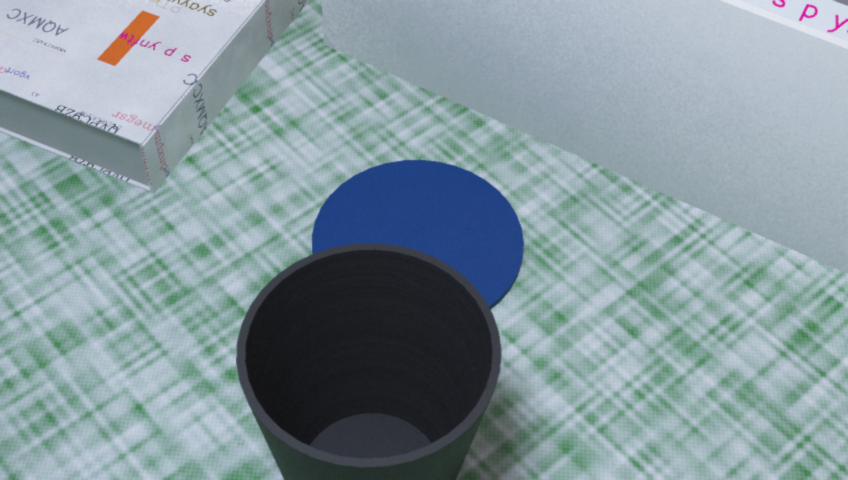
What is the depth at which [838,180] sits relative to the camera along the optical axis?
51.7cm

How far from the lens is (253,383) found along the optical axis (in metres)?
0.408

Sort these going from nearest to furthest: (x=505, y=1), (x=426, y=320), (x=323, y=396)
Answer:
(x=426, y=320)
(x=323, y=396)
(x=505, y=1)

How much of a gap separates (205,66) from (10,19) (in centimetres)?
10.3

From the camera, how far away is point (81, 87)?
0.564m

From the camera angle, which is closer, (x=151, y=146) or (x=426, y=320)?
(x=426, y=320)

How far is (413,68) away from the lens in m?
0.611

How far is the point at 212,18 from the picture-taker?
595 mm

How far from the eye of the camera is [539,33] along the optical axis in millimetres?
549

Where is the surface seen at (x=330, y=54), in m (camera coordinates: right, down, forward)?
(-0.049, -0.097, 0.631)

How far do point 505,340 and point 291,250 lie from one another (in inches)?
4.20

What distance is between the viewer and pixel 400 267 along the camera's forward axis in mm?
436

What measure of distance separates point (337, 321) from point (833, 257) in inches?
9.43

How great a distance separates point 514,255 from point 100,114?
0.655 ft

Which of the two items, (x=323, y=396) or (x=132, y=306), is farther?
(x=132, y=306)

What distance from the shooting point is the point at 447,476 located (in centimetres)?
42.0

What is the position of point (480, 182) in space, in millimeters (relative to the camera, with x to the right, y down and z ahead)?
(27, -27, 575)

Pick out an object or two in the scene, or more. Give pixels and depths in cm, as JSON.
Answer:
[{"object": "cup", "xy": [369, 365], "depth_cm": 47.5}]
